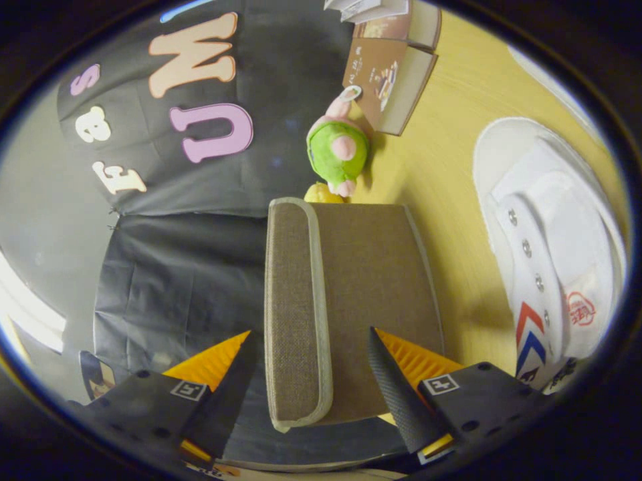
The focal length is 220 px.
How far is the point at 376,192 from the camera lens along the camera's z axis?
0.38 metres

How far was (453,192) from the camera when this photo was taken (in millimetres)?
190

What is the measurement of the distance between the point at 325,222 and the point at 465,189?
0.489ft

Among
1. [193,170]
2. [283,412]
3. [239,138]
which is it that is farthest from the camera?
[193,170]

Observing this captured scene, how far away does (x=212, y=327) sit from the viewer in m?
0.80

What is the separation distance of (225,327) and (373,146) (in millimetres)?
924

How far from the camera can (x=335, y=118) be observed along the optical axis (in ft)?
1.15

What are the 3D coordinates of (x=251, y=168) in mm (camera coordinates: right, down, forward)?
(-292, -355, 860)

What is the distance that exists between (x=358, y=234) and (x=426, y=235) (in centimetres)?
9.0

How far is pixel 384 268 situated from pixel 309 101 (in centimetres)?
69.5

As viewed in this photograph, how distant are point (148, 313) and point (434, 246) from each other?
3.888 ft

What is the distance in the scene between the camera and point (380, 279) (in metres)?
0.20

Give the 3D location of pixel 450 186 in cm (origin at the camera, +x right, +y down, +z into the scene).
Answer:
(13.4, -6.5, 19.3)

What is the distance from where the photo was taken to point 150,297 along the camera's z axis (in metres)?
0.81

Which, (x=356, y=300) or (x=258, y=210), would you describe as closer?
(x=356, y=300)

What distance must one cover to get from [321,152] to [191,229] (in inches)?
38.56

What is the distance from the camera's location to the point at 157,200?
3.156 ft

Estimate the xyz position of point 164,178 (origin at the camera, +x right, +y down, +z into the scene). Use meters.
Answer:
(-0.758, -0.362, 0.835)

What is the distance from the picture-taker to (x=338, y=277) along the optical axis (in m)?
0.19

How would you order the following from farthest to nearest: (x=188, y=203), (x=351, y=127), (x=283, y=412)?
(x=188, y=203)
(x=351, y=127)
(x=283, y=412)

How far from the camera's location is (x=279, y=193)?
3.300 feet

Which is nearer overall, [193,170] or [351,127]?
[351,127]

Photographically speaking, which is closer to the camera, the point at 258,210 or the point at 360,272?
the point at 360,272
